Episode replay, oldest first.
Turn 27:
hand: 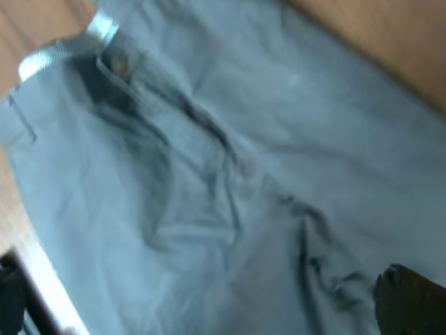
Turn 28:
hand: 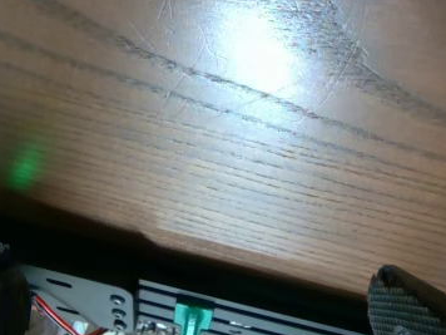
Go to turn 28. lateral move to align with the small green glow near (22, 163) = Left: 89 mm.
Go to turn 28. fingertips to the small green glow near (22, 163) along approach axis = 111 mm.
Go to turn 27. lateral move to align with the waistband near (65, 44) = Left: 119 mm.
